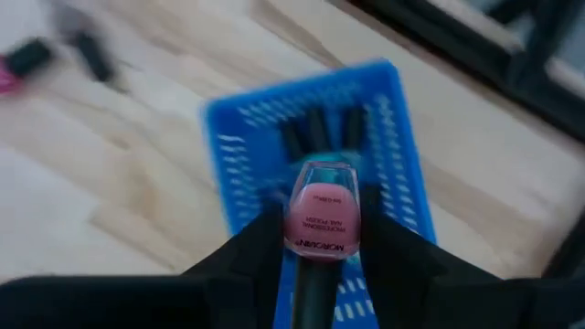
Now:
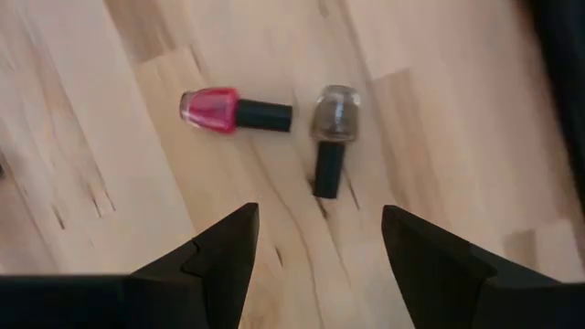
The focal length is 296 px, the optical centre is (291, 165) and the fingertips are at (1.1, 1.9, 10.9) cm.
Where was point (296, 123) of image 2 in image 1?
[56, 47]
